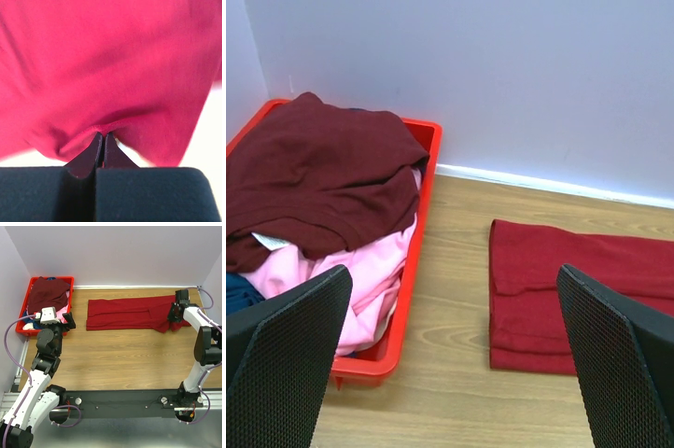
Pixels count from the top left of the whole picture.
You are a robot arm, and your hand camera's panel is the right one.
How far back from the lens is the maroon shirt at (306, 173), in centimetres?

44.0 centimetres.

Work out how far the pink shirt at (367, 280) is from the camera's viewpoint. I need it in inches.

16.2 inches.

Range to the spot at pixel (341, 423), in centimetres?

36.6 centimetres.

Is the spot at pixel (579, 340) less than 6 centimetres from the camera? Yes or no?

No.

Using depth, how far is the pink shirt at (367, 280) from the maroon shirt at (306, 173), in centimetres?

14.8 centimetres.

